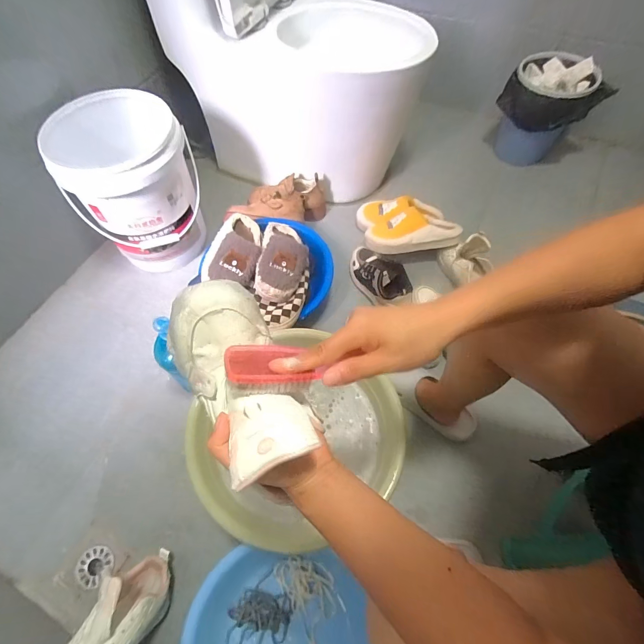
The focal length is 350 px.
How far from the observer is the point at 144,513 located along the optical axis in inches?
26.63

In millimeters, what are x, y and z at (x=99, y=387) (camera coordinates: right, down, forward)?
(-544, 163, 806)

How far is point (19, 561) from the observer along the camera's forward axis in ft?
2.070

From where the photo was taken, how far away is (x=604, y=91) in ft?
3.222

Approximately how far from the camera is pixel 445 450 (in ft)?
2.500

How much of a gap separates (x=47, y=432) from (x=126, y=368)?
218mm

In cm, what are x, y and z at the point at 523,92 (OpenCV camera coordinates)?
(54.5, -61.8, 101.0)

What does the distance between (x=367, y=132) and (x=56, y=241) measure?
0.841 metres

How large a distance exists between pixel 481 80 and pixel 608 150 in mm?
469

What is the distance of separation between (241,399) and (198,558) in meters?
0.593

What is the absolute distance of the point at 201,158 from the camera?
1.178 m

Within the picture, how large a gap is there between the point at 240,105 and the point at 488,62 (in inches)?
34.95

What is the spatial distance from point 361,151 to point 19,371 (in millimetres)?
1050

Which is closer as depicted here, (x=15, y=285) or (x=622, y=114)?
(x=15, y=285)

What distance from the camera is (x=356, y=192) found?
1087 mm

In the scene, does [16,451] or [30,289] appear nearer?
[16,451]

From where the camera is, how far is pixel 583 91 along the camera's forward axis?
3.231 feet

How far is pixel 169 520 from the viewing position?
2.242 feet

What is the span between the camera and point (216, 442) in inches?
10.95

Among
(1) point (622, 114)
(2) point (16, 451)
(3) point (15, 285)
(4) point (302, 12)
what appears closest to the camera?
(2) point (16, 451)

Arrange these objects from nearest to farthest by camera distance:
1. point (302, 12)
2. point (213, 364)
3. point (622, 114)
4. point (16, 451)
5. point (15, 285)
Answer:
1. point (213, 364)
2. point (16, 451)
3. point (15, 285)
4. point (302, 12)
5. point (622, 114)

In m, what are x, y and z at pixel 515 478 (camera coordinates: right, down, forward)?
(0.398, 0.325, 0.719)

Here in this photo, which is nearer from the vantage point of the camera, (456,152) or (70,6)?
(70,6)
